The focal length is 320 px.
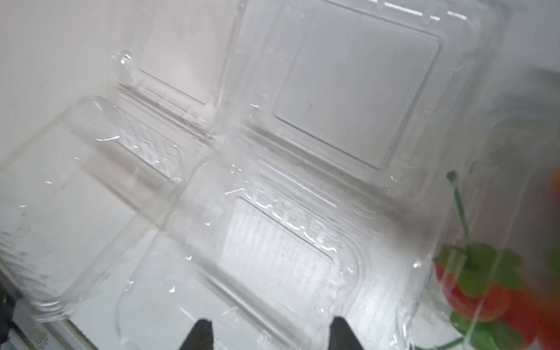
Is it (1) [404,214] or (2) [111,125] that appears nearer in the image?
(1) [404,214]

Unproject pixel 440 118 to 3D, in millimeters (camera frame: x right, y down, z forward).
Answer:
(74, -25, 151)

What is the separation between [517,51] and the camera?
139mm

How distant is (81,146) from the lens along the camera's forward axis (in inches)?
9.28

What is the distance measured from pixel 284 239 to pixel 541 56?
14.0cm

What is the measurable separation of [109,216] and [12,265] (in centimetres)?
13.9

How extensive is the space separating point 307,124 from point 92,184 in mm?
172

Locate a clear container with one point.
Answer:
(539, 273)

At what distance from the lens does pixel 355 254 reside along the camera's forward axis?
0.17 meters

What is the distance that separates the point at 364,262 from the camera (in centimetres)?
16.7

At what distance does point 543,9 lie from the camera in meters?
0.14

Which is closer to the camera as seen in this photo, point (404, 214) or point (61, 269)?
point (404, 214)

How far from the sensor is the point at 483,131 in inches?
5.74

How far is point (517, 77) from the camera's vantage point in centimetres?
14.0

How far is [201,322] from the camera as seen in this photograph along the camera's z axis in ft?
0.31

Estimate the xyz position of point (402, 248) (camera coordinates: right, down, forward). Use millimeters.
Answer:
(59, 33, 160)

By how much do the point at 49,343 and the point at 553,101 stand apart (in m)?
0.38
